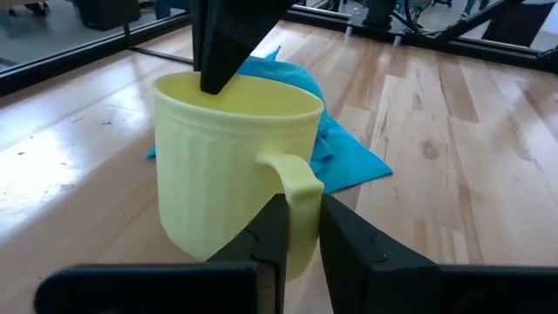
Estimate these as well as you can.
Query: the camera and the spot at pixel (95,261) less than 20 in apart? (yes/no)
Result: yes
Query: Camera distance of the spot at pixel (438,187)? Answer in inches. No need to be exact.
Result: In camera coordinates, the spot at pixel (438,187) has a depth of 11 in.
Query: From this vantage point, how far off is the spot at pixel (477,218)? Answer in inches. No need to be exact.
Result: The distance from the camera to the spot at pixel (477,218) is 10 in.
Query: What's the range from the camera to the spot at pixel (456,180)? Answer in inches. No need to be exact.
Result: In this image, the depth of the spot at pixel (456,180) is roughly 11 in.
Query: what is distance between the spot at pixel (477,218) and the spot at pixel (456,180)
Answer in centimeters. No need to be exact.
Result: Measured in 3D, the distance from the spot at pixel (477,218) to the spot at pixel (456,180) is 5 cm.
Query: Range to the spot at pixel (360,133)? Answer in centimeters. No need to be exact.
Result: The spot at pixel (360,133) lies at roughly 33 cm from the camera.
